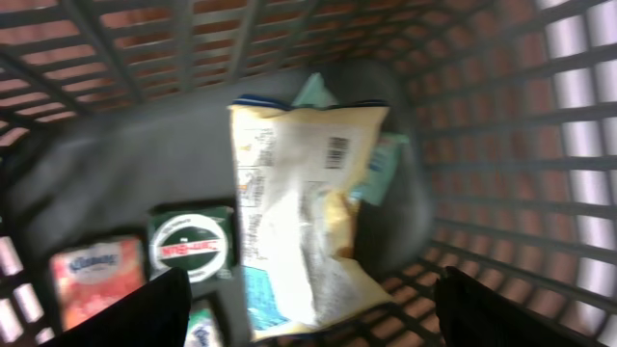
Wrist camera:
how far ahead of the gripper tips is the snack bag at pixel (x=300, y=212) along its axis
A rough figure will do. Projected onto the approach axis, the distance from the fingertips to the snack bag at pixel (x=300, y=212) comes to 15 centimetres.
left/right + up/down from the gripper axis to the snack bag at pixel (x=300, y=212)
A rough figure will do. Aligning the claw with the snack bag at pixel (x=300, y=212) in the end effector's frame takes 1 centimetre left and 7 centimetres down.
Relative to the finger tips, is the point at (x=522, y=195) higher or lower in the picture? The point at (x=522, y=195) is higher in the picture.
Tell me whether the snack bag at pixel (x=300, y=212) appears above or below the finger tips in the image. The snack bag at pixel (x=300, y=212) appears above the finger tips in the image.
